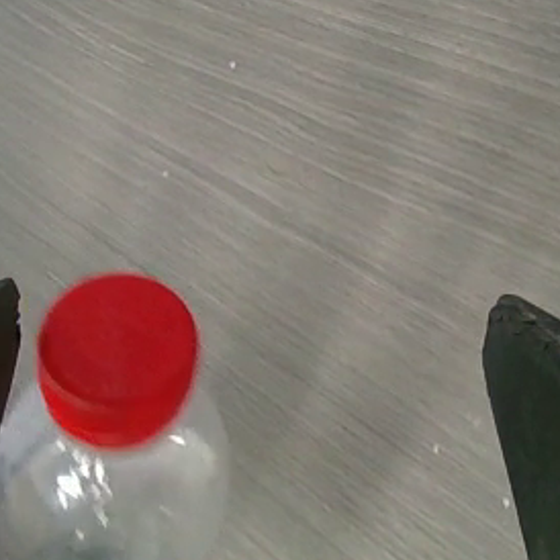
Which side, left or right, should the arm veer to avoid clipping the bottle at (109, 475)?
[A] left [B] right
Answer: B
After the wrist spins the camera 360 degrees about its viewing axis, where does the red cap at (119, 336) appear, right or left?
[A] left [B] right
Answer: A
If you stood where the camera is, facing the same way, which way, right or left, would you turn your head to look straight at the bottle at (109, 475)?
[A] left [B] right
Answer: A
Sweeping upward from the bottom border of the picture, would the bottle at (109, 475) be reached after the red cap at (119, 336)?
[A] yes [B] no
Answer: B
